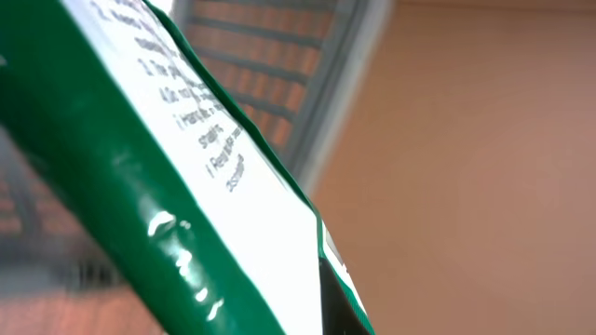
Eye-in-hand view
Q: Does the spot at pixel (x=431, y=74) appear closer to the camera than the spot at pixel (x=316, y=103) in this picture?
A: no
Q: Checking: how far is the spot at pixel (x=430, y=113) from my camera right now, in centimetres? Roughly is fine. Number only.
A: 53
Q: What distance separates the spot at pixel (x=496, y=13) from the camera, in centimetres? Roughly is fine. Number only.
A: 48
Q: Depth comparison between the spot at pixel (x=350, y=207) and the spot at pixel (x=477, y=230): which is farther?
A: spot at pixel (x=350, y=207)
Q: Could you estimate how far the spot at pixel (x=351, y=62) is from the camera, in centimetres? Roughly is fine. Number only.
A: 26
